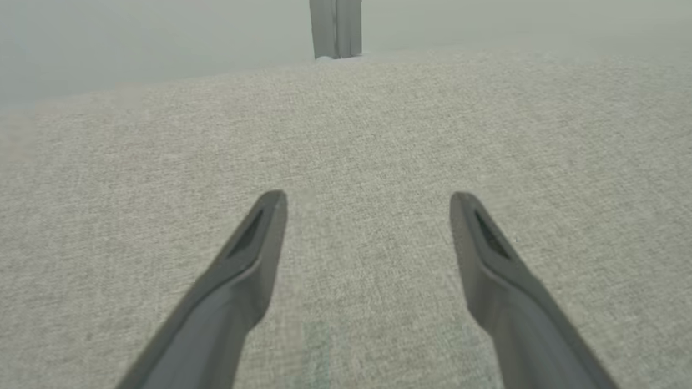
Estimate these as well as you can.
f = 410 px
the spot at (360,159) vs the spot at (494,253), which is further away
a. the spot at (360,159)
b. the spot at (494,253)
a. the spot at (360,159)
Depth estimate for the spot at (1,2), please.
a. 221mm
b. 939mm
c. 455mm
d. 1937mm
c. 455mm
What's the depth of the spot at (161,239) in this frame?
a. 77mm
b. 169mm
b. 169mm
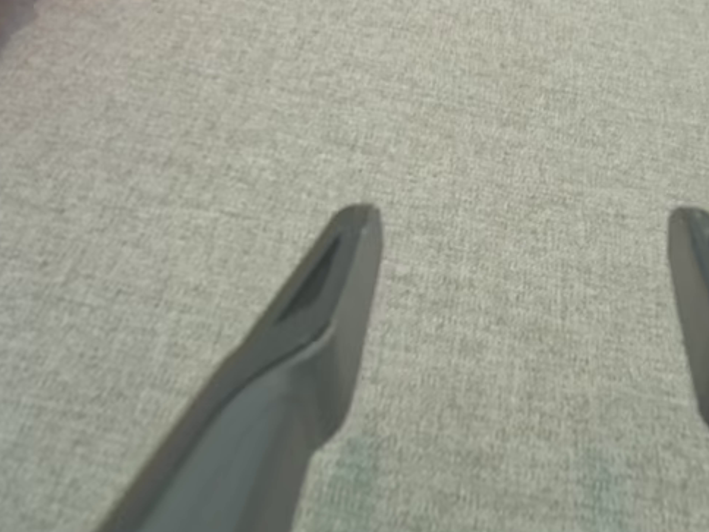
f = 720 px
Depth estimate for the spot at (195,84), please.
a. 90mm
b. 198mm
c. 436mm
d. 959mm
b. 198mm
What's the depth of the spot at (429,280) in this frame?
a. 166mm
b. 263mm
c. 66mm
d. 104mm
a. 166mm
